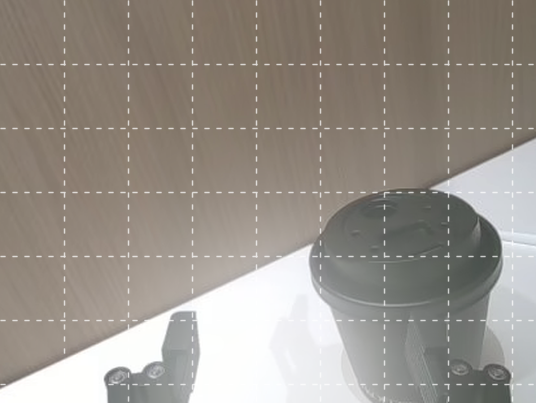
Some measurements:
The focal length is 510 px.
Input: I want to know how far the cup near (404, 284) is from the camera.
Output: Around 20.8 cm.
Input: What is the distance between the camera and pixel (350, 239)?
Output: Around 23.5 cm.
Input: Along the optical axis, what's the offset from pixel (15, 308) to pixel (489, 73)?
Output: Around 10.9 cm.
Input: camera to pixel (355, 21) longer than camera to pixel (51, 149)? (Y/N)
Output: Y.
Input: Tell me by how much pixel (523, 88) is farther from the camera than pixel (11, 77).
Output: Around 18.2 cm.
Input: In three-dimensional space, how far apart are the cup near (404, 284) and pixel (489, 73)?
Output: Around 32.7 cm.
